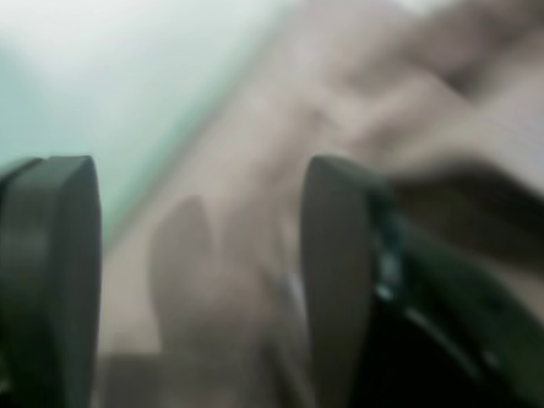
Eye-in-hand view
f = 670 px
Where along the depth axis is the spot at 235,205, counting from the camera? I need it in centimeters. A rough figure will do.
18 centimeters
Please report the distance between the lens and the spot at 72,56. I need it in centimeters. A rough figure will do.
19 centimeters
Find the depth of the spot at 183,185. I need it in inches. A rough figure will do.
7 inches
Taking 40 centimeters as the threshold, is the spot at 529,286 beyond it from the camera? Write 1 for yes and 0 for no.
0
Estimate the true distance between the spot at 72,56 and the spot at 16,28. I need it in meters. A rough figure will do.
0.02 meters
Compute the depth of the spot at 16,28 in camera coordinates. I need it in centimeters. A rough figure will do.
19 centimeters
